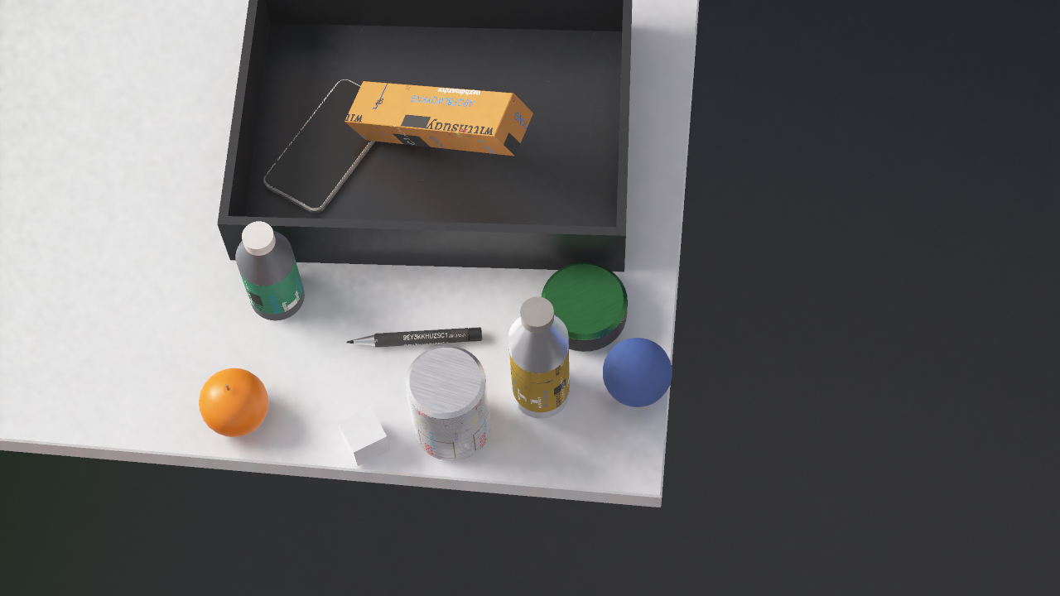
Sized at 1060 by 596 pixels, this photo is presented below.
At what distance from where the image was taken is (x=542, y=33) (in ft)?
6.55

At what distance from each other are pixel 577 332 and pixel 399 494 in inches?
34.30

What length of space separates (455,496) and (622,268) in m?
0.82

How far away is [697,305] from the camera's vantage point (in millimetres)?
2726

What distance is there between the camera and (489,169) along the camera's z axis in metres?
1.92

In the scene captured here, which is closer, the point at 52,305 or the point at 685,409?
the point at 52,305

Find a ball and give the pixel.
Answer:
(637,372)

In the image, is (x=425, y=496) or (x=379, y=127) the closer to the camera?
(x=379, y=127)

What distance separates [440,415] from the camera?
1683mm

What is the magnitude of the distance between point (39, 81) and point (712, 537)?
3.668 ft

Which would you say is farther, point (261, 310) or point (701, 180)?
point (701, 180)

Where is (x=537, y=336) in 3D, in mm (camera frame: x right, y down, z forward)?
(6, 35, 1665)

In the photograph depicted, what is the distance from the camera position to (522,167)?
1.92 m

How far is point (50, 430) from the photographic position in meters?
1.80

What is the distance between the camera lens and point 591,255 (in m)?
1.84

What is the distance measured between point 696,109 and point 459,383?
1.28 meters

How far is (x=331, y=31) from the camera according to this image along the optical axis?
2.01 metres

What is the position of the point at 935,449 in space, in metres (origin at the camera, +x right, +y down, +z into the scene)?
(0.571, 0.214, 2.613)

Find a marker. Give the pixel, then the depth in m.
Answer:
[421, 337], 1.825 m
